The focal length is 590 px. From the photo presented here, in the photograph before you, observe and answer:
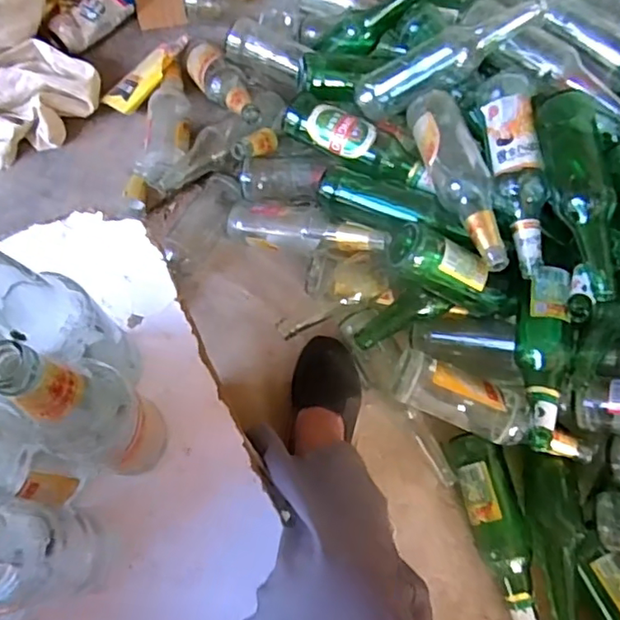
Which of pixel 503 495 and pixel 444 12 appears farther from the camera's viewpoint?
pixel 444 12

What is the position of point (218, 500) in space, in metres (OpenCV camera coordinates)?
(-0.079, 0.166, 0.519)

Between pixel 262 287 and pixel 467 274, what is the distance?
1.073 feet

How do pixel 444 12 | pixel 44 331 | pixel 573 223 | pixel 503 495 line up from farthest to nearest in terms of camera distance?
pixel 444 12, pixel 503 495, pixel 573 223, pixel 44 331

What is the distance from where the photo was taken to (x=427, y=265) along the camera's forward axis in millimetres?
702

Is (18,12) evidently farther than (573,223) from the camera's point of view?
Yes

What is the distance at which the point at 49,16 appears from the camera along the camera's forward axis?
1023mm

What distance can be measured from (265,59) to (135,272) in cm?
46.1

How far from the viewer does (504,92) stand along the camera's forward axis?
0.74 m

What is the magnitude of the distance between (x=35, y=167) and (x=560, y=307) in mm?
809

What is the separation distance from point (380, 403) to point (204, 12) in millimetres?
755

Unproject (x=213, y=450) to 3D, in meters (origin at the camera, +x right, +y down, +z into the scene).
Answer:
(-0.087, 0.126, 0.531)

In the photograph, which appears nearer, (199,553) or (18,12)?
(199,553)

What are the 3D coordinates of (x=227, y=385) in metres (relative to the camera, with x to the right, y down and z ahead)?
(-0.113, 0.103, 0.814)

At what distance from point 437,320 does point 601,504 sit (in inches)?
12.07

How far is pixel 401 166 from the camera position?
2.686ft

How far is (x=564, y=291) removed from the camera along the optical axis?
0.71 m

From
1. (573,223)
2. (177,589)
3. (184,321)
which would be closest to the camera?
(177,589)

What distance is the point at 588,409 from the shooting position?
28.20 inches

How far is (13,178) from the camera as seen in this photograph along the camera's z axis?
93.7 centimetres

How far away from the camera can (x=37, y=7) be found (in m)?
0.93

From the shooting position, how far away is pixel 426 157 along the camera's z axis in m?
0.74

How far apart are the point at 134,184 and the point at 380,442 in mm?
527
